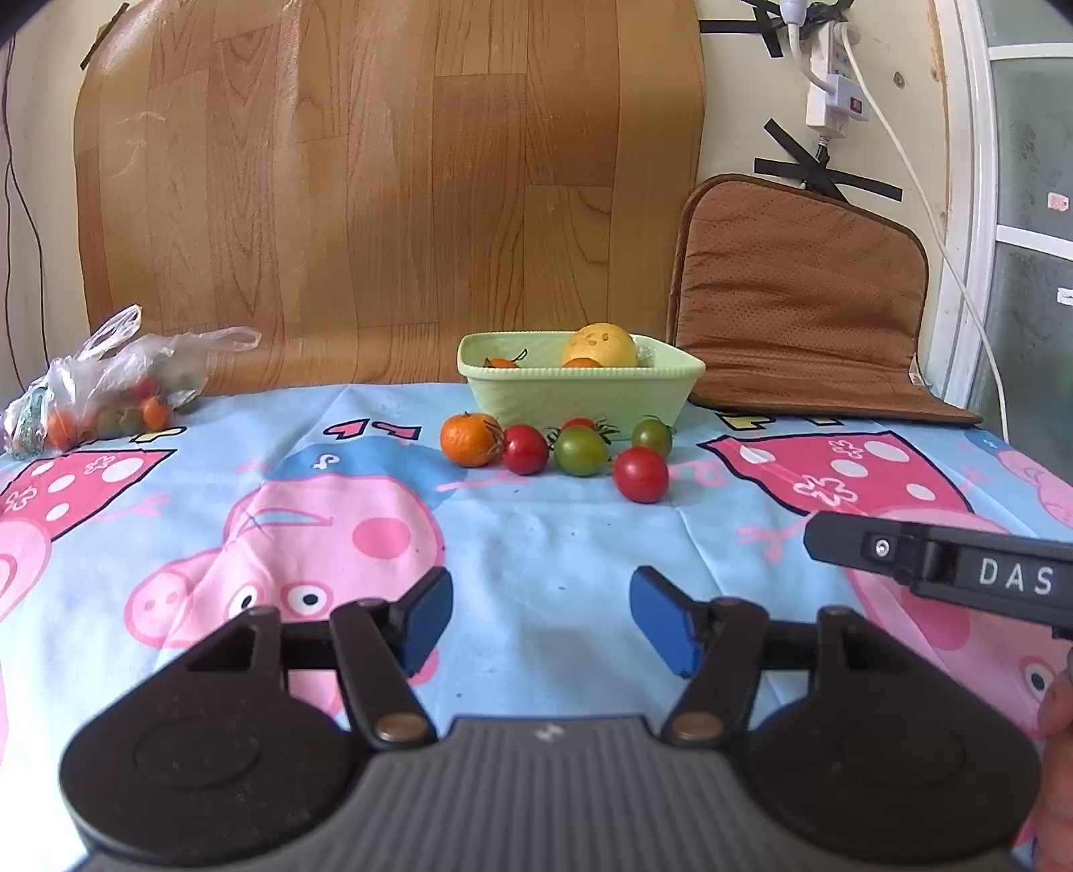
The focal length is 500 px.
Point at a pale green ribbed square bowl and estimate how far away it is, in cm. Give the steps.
Location: (542, 395)
Opposite edges: (467, 379), (690, 390)
Size in the image = √((690 - 467)² + (390 - 379)²) = 223 px
Real size ≈ 15.1 cm
Distance = focal length · real size / size in the image = 500 · 15.1 / 223 = 33.9 cm
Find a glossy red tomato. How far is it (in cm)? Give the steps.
Location: (642, 479)
Opposite edges: (613, 475), (668, 475)
Size in the image = 668 - 613 = 55 px
Real size ≈ 3.0 cm
Distance = focal length · real size / size in the image = 500 · 3.0 / 55 = 27.3 cm
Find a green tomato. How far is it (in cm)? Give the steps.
Location: (579, 446)
Opposite edges: (554, 451), (607, 451)
Size in the image = 607 - 554 = 53 px
Real size ≈ 3.1 cm
Distance = focal length · real size / size in the image = 500 · 3.1 / 53 = 29.2 cm
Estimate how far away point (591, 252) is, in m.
0.48
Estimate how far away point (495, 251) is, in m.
0.47
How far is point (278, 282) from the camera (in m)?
0.46
